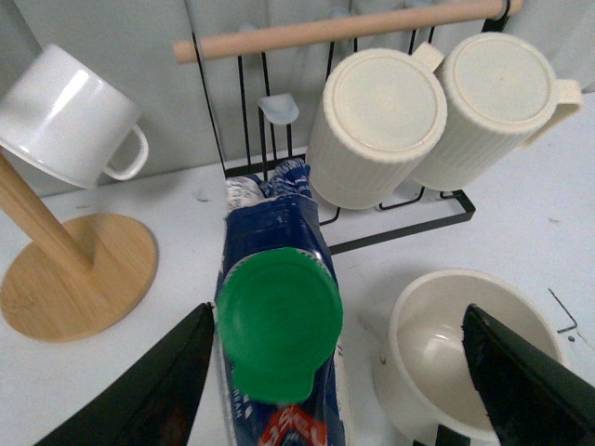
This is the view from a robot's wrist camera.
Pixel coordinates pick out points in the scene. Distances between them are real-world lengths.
(1) Next, the distance between point (81, 28) and point (390, 415). Roughly is fine. Use a full sentence.
Solution: The actual distance between point (81, 28) and point (390, 415) is close to 33 centimetres.
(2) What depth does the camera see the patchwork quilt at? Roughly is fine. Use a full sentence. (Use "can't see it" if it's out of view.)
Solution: can't see it
